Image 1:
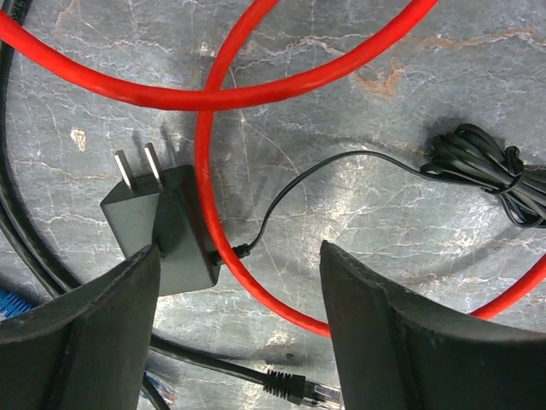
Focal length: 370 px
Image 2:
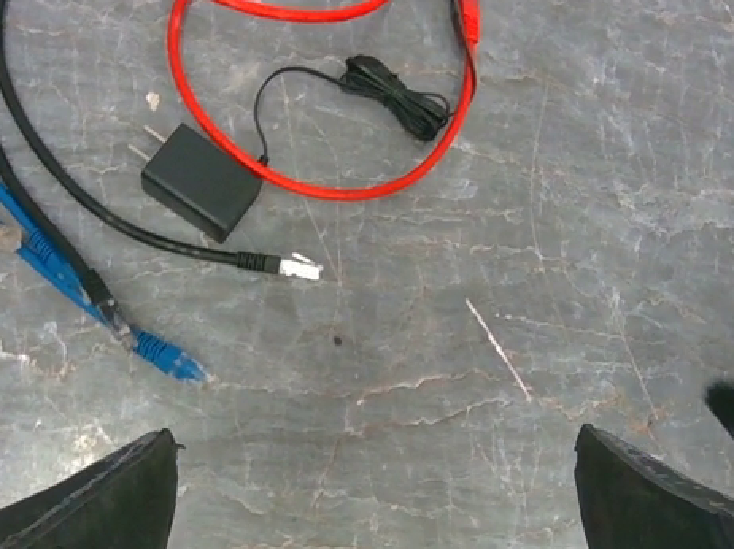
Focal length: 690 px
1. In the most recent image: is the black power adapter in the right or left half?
left
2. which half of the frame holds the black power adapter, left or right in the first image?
left
